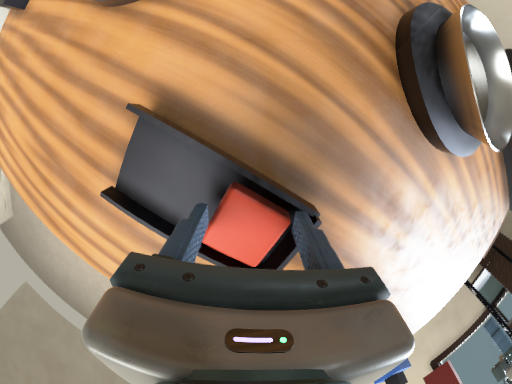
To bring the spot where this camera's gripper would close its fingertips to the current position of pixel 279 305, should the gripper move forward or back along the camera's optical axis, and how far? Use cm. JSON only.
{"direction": "back", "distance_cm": 10.5}

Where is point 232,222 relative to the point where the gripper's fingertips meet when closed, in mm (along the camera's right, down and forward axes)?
(-16, 4, -1)

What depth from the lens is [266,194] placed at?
0.581 ft

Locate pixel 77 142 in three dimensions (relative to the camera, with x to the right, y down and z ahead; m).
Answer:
(-0.221, -0.061, 0.166)

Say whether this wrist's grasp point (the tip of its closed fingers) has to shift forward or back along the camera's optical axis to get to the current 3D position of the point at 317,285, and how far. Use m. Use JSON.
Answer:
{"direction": "back", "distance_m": 0.096}

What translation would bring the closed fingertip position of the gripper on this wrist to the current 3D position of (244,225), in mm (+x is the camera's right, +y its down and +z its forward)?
(-6, 6, 0)

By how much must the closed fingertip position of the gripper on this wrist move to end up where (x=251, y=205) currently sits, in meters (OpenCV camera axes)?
(0.000, -0.011, -0.006)

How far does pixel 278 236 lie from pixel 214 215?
5.8 cm

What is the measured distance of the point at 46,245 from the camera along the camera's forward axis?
1.187m

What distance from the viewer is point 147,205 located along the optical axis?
179 mm

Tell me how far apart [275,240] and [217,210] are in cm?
5.7

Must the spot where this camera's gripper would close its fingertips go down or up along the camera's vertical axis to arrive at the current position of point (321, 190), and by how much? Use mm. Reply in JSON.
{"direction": "up", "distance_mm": 23}

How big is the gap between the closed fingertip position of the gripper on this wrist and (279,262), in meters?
0.051

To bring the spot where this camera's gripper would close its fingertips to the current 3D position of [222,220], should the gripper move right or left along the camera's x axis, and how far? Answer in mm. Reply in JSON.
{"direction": "left", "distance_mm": 24}

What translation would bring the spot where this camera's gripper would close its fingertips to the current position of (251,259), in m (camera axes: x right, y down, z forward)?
(0.000, 0.041, 0.013)

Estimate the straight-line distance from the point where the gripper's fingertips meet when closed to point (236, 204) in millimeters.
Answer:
18

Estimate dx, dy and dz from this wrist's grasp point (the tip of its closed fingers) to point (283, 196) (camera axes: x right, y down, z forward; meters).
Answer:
(0.026, -0.018, -0.006)

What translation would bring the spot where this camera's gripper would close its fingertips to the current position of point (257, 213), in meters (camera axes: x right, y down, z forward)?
(0.005, -0.004, -0.003)

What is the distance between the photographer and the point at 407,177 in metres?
0.189

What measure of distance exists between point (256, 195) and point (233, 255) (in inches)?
2.34
